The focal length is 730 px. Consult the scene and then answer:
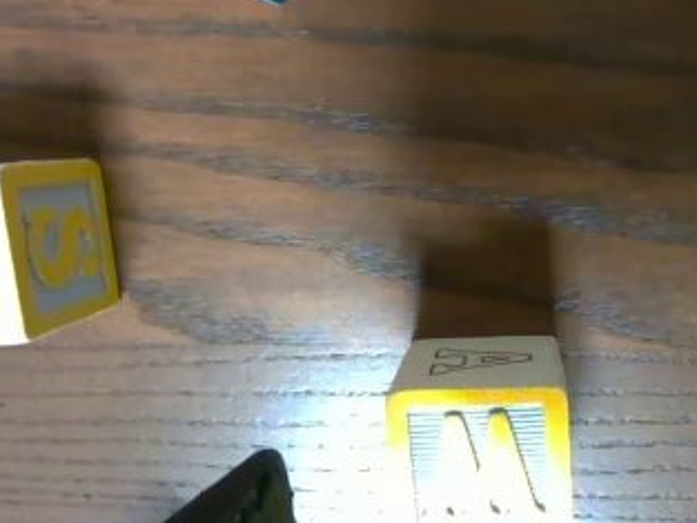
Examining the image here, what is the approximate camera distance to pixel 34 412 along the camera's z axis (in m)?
0.169

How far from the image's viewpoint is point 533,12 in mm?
132

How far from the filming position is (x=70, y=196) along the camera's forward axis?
14.5 cm

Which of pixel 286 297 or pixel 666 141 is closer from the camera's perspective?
pixel 666 141

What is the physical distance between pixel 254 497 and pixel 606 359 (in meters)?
0.083

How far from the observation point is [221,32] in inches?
5.73

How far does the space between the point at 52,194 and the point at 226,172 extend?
30mm

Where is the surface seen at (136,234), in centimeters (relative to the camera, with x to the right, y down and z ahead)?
(-4.2, -0.6, 15.6)

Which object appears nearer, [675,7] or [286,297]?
[675,7]

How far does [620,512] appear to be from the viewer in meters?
0.144

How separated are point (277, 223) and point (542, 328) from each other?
0.187 feet

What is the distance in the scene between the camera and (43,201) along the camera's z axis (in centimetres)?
13.8

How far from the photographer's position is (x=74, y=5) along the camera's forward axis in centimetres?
15.1

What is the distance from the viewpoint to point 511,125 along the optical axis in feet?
0.446

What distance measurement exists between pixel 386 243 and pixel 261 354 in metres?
0.035

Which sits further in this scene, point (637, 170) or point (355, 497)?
point (355, 497)

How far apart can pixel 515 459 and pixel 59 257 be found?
0.289 ft

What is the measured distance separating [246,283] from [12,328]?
0.136 feet

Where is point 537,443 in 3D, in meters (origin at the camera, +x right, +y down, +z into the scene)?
(0.031, 0.030, 0.114)

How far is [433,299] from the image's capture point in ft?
0.477

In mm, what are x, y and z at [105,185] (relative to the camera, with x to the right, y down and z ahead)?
(-47, -15, 156)
